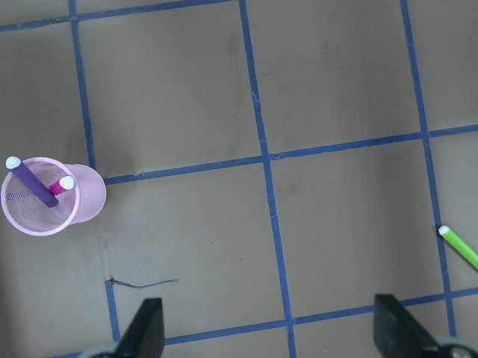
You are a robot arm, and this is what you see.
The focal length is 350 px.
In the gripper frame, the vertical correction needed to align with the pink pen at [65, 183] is 29 millimeters up.
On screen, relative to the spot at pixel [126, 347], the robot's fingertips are higher.
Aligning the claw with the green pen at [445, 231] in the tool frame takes 282 millimeters to the right and 55 millimeters down.
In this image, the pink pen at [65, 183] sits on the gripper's left.
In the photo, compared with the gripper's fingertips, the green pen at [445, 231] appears higher.
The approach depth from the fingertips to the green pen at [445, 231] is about 336 millimeters.
